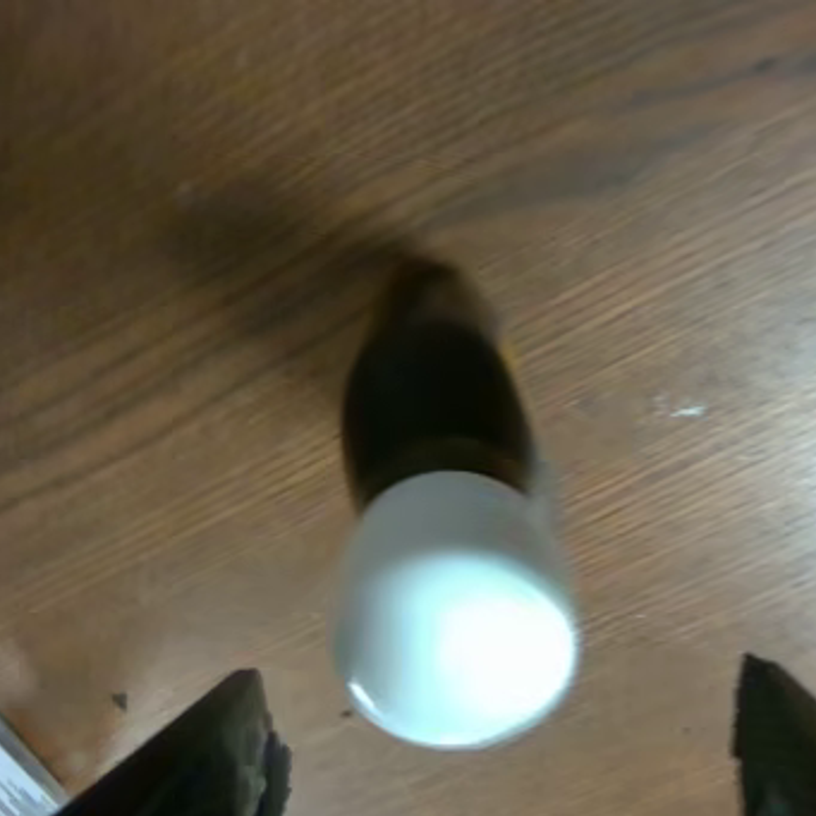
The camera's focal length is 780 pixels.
Range to the white cap? Give it in meters. Leave out the unit.

0.09

